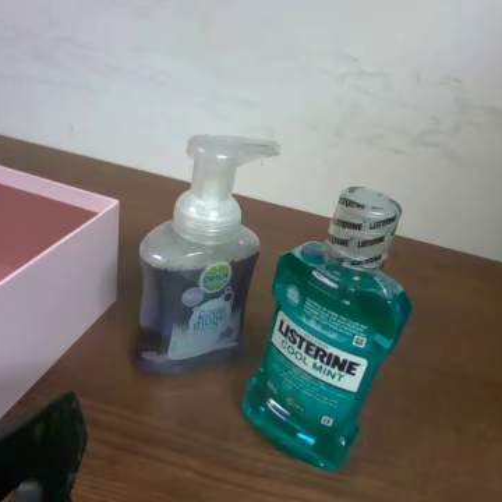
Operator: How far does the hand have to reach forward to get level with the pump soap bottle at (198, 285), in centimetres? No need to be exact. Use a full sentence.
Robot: The forward offset of the pump soap bottle at (198, 285) from the gripper's fingertips along the gripper's axis is 18 cm.
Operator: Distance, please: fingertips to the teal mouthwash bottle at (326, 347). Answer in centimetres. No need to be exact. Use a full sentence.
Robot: The Euclidean distance from the gripper fingertips to the teal mouthwash bottle at (326, 347) is 15 cm.
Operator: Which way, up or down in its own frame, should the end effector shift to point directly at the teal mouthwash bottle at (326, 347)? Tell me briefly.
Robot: It's down in the gripper's frame.
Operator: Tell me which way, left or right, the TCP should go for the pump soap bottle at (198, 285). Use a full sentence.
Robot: With the gripper as reference, the pump soap bottle at (198, 285) sits to the left.
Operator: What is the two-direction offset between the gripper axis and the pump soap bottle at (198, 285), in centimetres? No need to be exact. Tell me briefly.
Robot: Go 7 cm to the left and 7 cm down.
